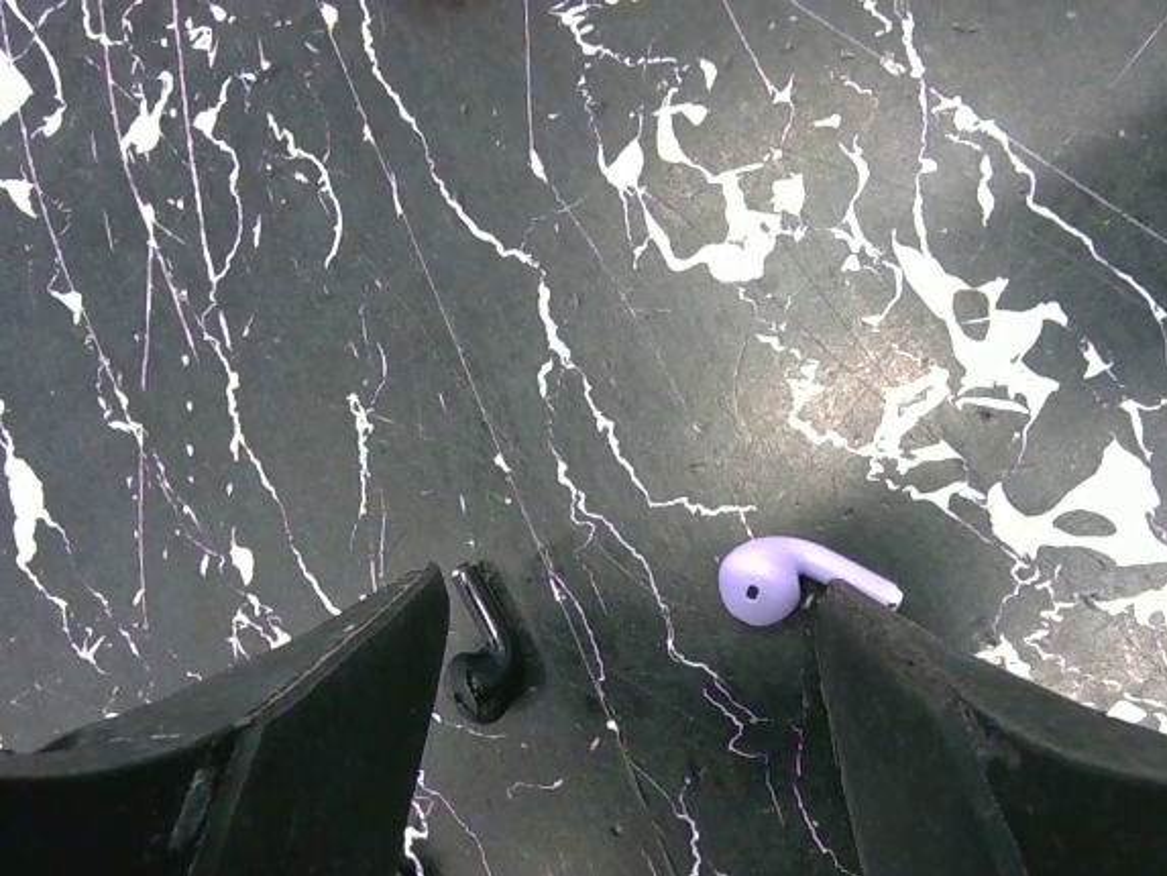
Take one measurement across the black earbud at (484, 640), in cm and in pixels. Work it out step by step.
Actual span ~ 3.1 cm
Edges: (484, 569), (484, 722)
Span in pixels = 722 - 569 = 153 px
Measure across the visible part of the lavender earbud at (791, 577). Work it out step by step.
Actual span ~ 2.7 cm
Edges: (719, 588), (864, 568)
Span in pixels = sqrt((864 - 719)**2 + (588 - 568)**2) = 146 px
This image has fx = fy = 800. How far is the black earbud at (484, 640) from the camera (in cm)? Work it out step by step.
Distance = focal length * actual span / span in pixels = 800 * 3.1 / 153 = 16.2 cm
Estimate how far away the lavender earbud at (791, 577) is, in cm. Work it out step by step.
Distance = focal length * actual span / span in pixels = 800 * 2.7 / 146 = 14.8 cm
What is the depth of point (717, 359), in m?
0.158
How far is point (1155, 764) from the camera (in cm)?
6.4
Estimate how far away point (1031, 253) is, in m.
0.143
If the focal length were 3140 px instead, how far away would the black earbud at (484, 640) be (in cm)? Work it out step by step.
Distance = focal length * actual span / span in pixels = 3140 * 3.1 / 153 = 63.6 cm
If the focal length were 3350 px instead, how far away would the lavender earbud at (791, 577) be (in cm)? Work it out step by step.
Distance = focal length * actual span / span in pixels = 3350 * 2.7 / 146 = 62.0 cm
